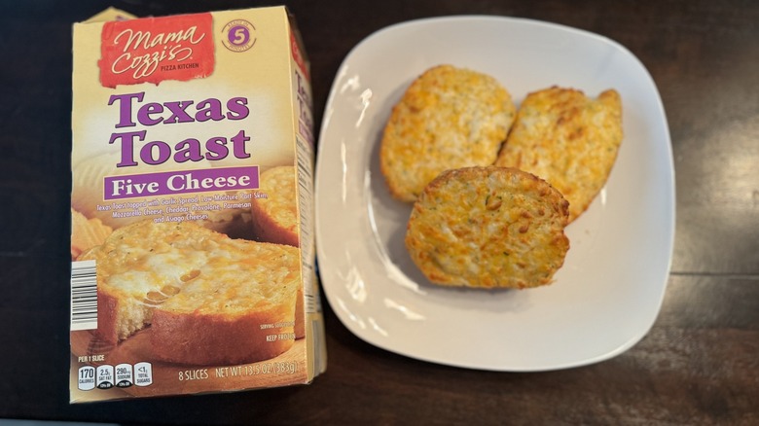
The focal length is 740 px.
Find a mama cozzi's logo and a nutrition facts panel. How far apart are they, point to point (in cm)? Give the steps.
Mama cozzi's logo: pixel (157, 50), depth ≈ 48.7 cm
Nutrition facts panel: pixel (115, 375), depth ≈ 45.8 cm
Offset in the image plane ≈ 20.9 cm
Depth offset = 48.7 − 45.8 = 2.9 cm
Total distance = √(offset in the image plane² + depth offset²) = √(20.9² + 2.9²) = 21.1 cm
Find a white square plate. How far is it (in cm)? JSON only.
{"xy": [598, 238], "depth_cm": 57.1}
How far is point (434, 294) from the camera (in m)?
0.57
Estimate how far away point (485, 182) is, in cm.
50.3
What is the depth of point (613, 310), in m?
0.56
